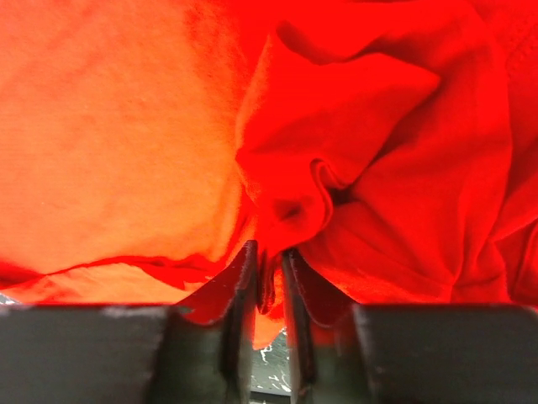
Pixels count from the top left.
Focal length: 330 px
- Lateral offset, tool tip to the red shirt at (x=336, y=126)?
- 1.1in right.
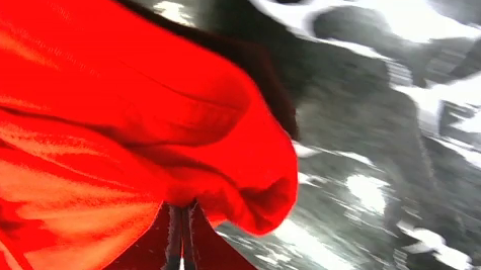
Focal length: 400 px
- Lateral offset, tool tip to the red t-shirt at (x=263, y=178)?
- 1.1in right.
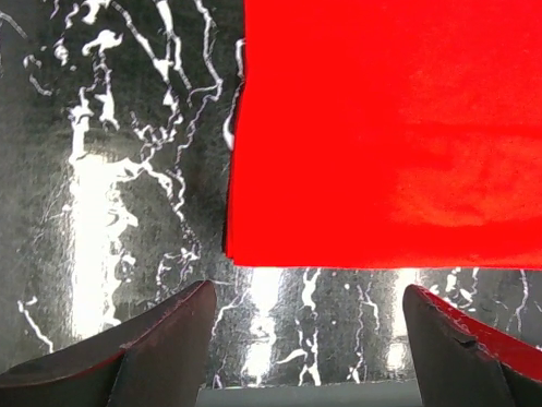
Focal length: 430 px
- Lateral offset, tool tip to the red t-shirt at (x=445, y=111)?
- 3.9in right.
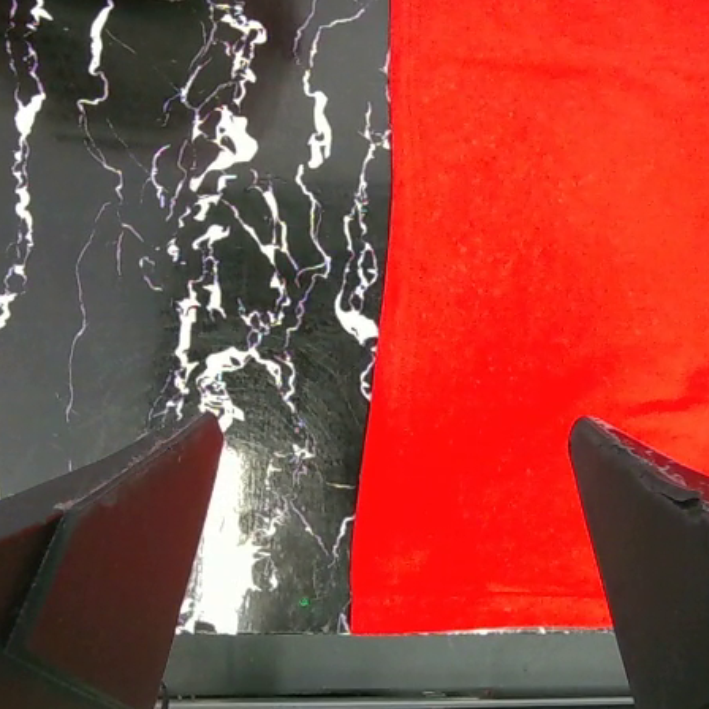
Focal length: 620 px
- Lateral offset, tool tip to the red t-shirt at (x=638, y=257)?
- 5.9in right.
